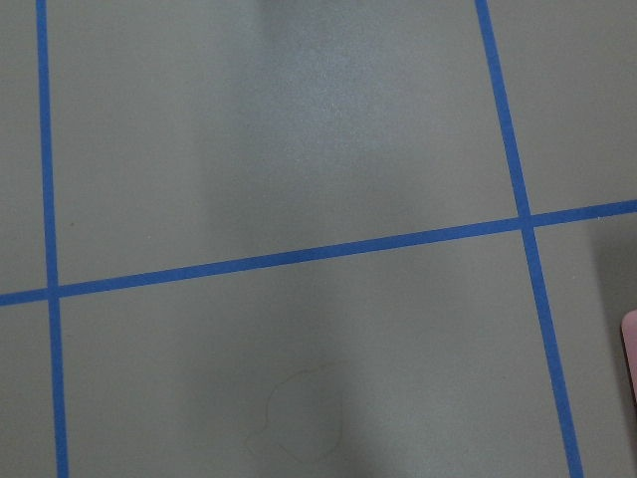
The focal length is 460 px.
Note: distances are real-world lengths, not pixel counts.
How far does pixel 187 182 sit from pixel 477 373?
11.27 inches

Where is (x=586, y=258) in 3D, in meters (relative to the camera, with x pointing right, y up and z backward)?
(0.212, -0.017, -0.364)

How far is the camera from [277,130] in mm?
399

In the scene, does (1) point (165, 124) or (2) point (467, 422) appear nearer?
(2) point (467, 422)

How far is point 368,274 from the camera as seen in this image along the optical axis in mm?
377

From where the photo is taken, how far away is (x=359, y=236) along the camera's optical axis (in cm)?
38.2

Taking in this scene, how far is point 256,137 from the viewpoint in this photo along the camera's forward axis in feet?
1.311

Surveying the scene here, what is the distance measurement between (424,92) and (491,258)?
0.494 ft

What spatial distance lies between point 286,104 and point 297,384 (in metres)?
0.237

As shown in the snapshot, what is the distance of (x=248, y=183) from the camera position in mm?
395

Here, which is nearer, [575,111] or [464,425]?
[464,425]

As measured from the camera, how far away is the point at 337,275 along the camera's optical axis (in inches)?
14.93

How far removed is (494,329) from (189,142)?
29.9 centimetres

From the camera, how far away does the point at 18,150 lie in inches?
16.37

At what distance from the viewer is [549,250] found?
368 millimetres

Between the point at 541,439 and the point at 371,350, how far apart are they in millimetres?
144

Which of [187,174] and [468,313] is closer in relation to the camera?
[468,313]

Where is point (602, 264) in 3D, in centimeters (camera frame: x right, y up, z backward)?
(22.3, -2.1, -36.3)

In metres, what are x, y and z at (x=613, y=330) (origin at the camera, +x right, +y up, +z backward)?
(0.228, -0.072, -0.356)

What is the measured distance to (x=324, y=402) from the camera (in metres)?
0.367

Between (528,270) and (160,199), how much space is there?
12.26 inches
